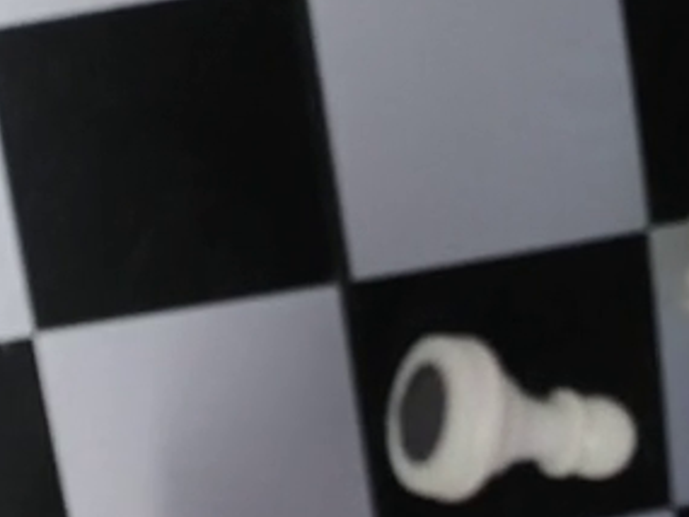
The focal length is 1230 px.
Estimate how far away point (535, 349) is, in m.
0.126
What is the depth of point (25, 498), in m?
0.127
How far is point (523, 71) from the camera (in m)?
0.122
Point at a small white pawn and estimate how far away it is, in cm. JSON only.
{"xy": [465, 423], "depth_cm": 11.2}
